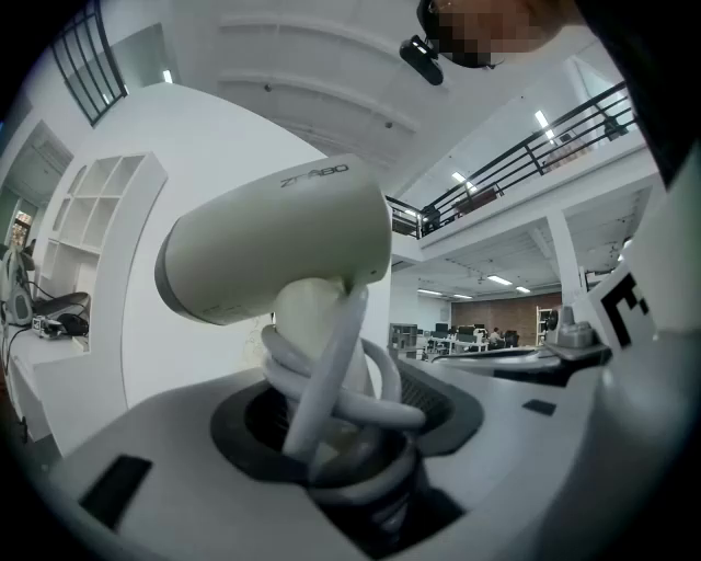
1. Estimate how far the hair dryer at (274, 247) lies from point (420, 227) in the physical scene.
4.238 m
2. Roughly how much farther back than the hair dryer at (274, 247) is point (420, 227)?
3.668 m
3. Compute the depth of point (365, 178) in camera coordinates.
0.073 m
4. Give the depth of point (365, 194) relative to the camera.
0.072 m
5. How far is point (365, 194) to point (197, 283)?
0.105 m
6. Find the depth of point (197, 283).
0.076 m
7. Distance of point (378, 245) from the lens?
0.081 m
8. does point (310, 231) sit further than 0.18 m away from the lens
no
